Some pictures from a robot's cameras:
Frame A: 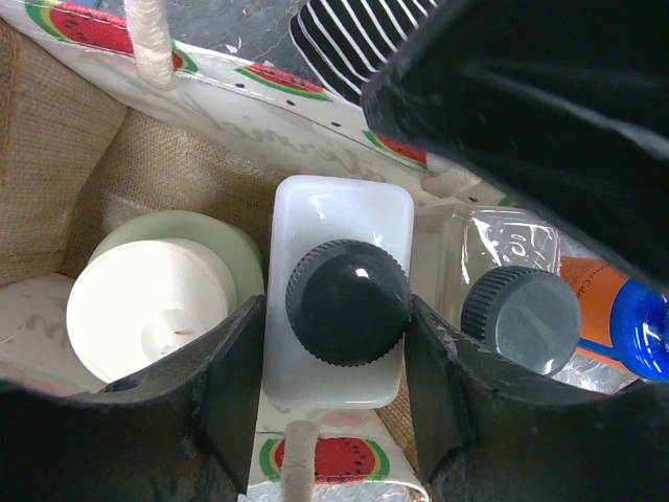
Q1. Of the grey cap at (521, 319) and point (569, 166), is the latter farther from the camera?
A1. no

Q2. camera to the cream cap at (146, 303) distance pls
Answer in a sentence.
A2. The camera is separated from the cream cap at (146, 303) by 12.4 cm.

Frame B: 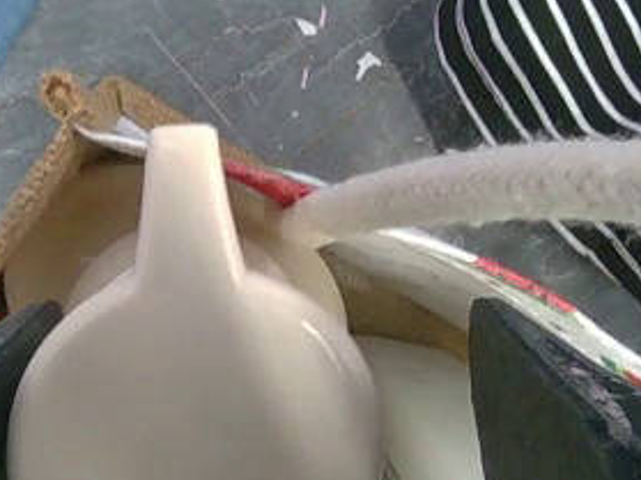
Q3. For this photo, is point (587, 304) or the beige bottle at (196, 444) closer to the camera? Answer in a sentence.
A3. In this photo, of point (587, 304) and the beige bottle at (196, 444), the one closer to the camera is the beige bottle at (196, 444).

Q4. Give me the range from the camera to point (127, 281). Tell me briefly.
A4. Point (127, 281) is at a depth of 11.3 cm.

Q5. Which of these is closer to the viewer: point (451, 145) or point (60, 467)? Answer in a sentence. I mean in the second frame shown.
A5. Of point (451, 145) and point (60, 467), the one in front from the camera's view is point (60, 467).

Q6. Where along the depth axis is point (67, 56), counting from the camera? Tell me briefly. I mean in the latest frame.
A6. The distance from the camera to point (67, 56) is 30.0 cm.

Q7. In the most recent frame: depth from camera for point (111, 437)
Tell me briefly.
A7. Point (111, 437) has a depth from the camera of 11.2 cm.

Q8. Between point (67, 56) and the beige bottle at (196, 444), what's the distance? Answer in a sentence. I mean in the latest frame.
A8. The beige bottle at (196, 444) lies at a distance from point (67, 56) of about 21.9 cm.

